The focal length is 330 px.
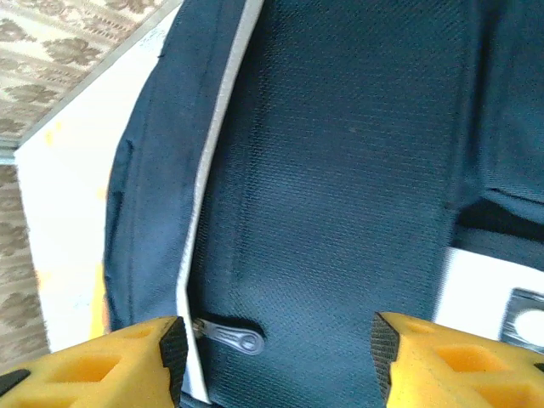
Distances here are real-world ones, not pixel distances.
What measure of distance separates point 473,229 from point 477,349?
0.092m

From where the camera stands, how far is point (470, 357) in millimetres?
71

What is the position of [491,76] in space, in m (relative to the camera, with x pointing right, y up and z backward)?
(0.096, 0.056, -0.145)

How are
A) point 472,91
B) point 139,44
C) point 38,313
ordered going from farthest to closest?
point 38,313
point 139,44
point 472,91

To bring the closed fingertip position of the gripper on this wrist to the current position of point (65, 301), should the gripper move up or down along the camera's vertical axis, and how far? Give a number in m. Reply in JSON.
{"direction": "down", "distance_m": 0.133}

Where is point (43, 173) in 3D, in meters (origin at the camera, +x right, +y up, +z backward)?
(-0.408, 0.053, -0.580)

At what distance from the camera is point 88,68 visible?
0.494 m

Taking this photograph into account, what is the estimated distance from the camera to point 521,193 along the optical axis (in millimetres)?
136

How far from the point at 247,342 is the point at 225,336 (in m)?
0.012

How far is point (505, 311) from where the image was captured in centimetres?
14.2

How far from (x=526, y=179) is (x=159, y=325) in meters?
0.148

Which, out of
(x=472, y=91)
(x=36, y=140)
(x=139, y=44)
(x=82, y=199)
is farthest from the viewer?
(x=36, y=140)

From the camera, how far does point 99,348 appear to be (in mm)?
72

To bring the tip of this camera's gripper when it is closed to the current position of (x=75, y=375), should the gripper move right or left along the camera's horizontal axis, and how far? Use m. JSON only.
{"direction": "left", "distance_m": 0.042}

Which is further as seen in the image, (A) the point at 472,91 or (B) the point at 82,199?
(B) the point at 82,199

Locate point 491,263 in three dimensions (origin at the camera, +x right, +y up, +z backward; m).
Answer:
(0.096, -0.026, -0.145)

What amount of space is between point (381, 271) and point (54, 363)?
0.424 ft

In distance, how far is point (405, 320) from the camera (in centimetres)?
8.4

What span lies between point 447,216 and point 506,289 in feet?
0.131

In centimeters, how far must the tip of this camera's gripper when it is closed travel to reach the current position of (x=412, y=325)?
3.5

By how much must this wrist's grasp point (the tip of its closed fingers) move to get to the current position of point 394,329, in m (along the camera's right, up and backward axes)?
(0.027, 0.006, 0.016)

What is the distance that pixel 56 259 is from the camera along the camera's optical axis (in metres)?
0.575

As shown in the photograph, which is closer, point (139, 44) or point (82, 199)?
point (139, 44)

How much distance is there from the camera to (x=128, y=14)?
41.1 cm

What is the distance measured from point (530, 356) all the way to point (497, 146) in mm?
104

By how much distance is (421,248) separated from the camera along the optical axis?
0.149 metres

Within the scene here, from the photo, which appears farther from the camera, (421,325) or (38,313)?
(38,313)
